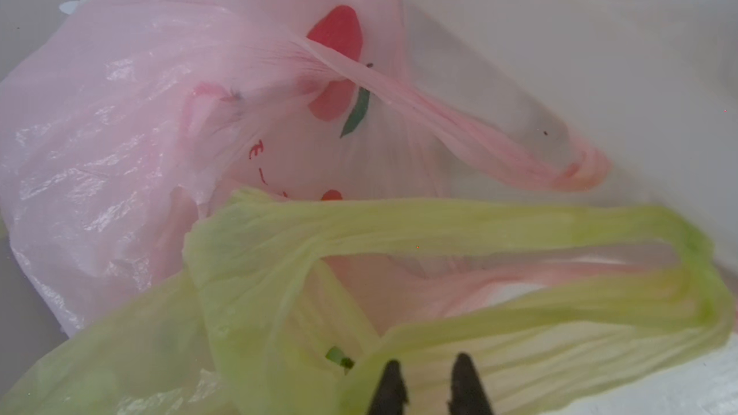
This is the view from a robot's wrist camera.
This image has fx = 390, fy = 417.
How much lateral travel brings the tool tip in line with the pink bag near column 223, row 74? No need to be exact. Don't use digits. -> One hundred eleven millimetres to the left.
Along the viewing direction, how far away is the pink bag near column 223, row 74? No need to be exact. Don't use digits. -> Two hundred seventeen millimetres.
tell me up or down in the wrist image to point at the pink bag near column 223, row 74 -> Up.
